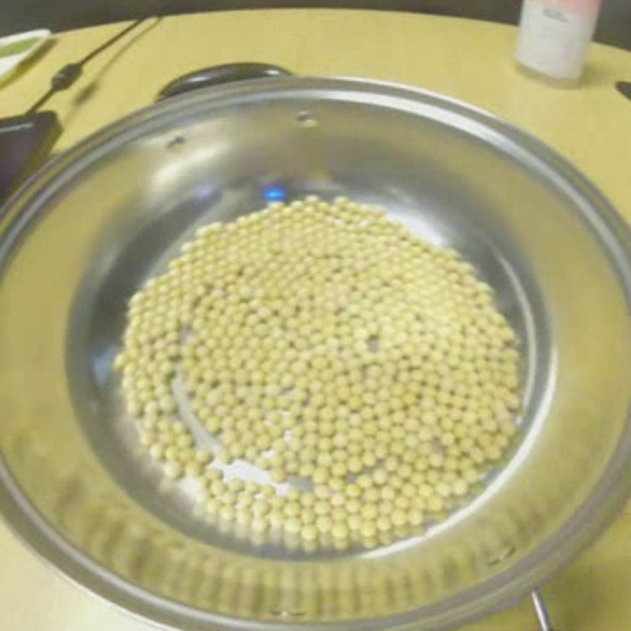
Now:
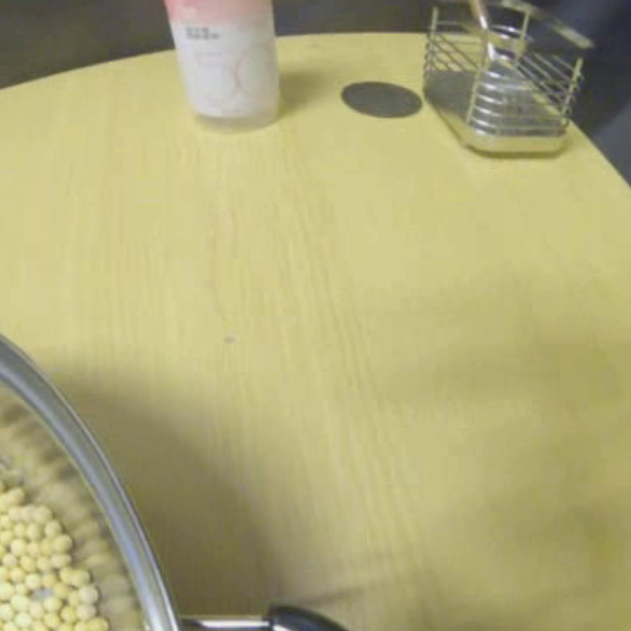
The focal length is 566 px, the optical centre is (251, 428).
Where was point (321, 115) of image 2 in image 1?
[604, 94]
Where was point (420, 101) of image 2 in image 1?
out of view
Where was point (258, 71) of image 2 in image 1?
[578, 52]
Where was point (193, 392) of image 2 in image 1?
hidden
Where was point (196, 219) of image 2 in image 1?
[540, 133]
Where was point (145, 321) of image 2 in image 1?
hidden
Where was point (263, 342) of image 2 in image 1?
hidden
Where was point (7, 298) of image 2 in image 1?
hidden
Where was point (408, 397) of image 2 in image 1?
out of view
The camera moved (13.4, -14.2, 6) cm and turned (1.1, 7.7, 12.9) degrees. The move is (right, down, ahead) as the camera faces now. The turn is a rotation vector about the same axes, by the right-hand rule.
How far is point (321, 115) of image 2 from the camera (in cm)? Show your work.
Same point in image 1: (604, 94)
Lens distortion: too large to triangulate
Depth ≈ 31.9 cm
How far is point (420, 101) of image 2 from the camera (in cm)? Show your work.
Same point in image 1: out of view, so can't triangulate
Depth ≈ 32.2 cm
